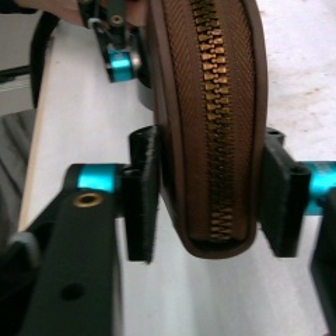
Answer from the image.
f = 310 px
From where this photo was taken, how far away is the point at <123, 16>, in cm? 16.7 centimeters
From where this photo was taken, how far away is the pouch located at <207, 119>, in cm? 8.8 centimeters
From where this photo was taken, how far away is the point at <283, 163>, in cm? 8.4 centimeters
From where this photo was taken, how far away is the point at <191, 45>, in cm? 8.3 centimeters
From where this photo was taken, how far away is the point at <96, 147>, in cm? 21.6 centimeters
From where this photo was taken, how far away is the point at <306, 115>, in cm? 19.9 centimeters
